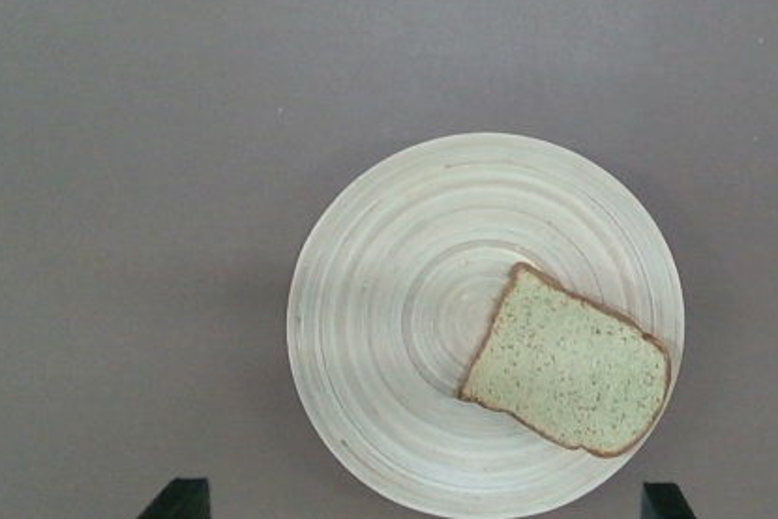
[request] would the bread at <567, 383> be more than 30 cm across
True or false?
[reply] false
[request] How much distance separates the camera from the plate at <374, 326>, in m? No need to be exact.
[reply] 0.56 m
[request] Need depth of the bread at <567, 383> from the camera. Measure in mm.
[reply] 548 mm
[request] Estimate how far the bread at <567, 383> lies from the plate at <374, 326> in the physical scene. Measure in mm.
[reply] 154 mm
